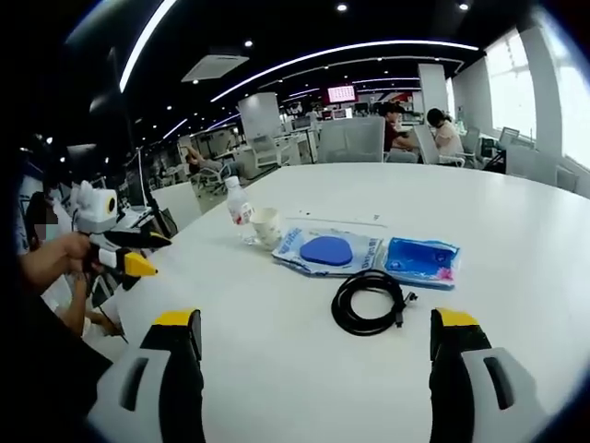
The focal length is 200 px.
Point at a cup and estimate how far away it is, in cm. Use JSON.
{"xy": [265, 219], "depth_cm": 45.8}
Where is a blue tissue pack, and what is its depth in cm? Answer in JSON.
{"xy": [422, 263], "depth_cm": 30.9}
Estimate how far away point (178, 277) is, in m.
0.425
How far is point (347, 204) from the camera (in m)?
0.607
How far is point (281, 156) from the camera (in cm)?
326.7
